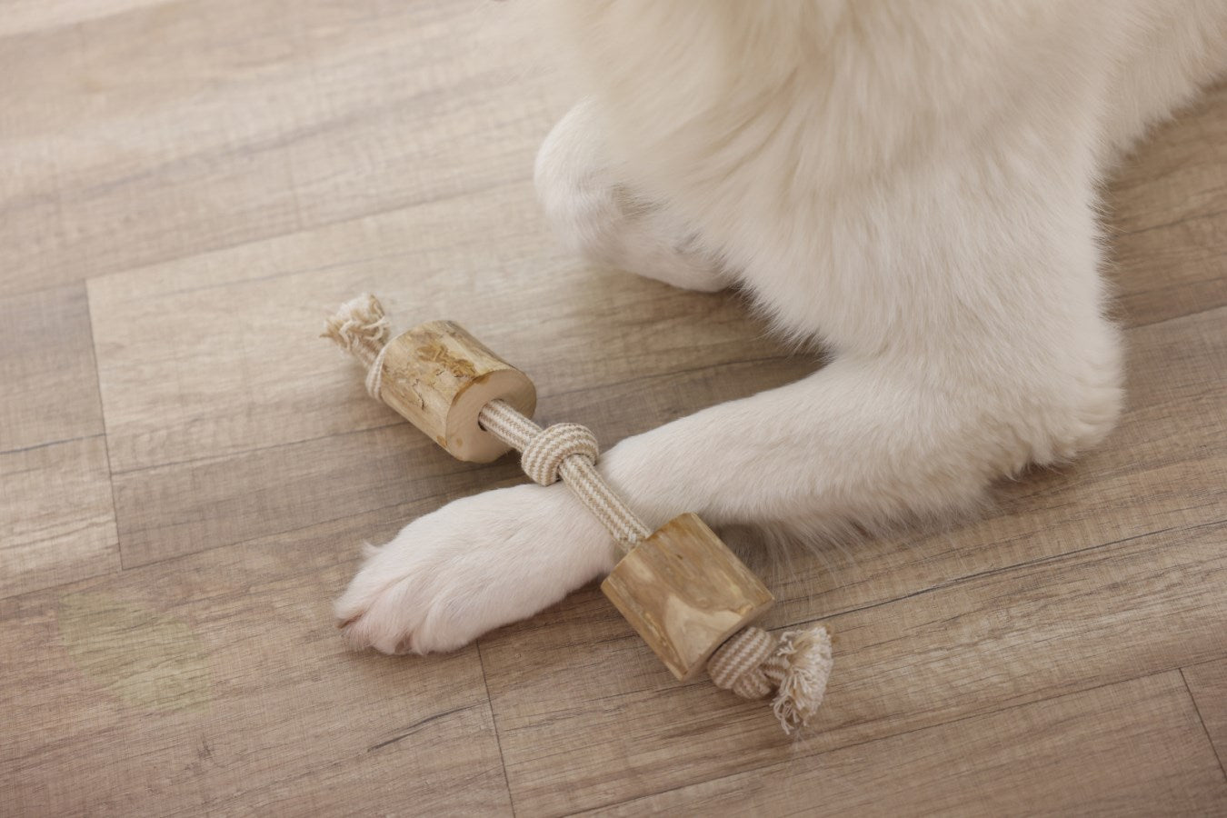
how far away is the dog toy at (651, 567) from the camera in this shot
roughly 54.6cm
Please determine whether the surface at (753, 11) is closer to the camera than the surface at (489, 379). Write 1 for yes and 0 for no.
1
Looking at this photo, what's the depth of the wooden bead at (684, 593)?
roughly 54.2cm
